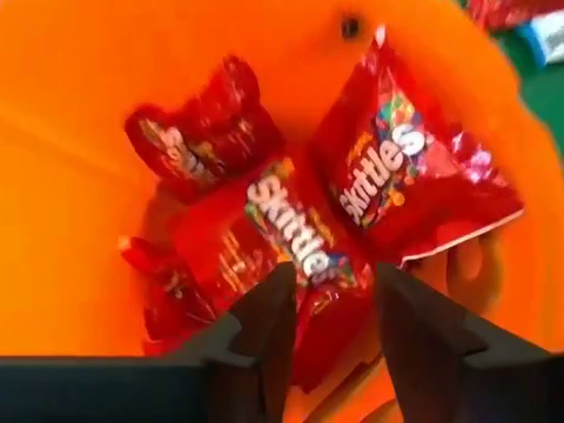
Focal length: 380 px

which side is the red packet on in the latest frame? right
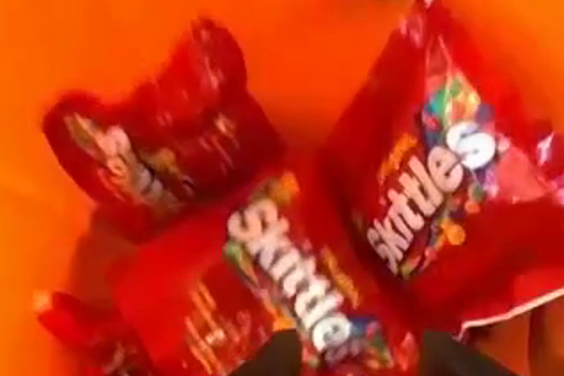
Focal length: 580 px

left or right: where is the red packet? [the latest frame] right
